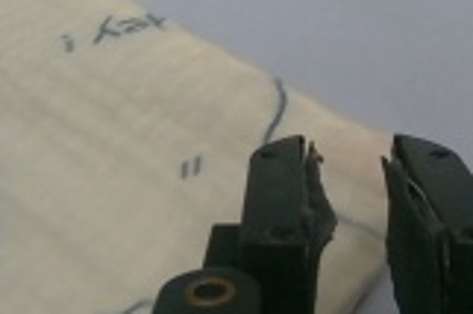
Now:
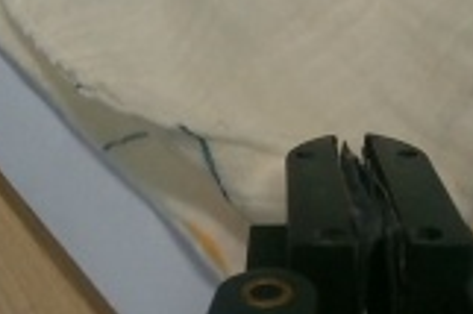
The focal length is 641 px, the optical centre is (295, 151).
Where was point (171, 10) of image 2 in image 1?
out of view
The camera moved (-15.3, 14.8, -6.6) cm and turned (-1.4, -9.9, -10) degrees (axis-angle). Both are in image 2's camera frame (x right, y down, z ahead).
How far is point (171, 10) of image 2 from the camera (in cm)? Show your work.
Same point in image 1: out of view, so can't triangulate
Depth by eye ~ 17.8 cm
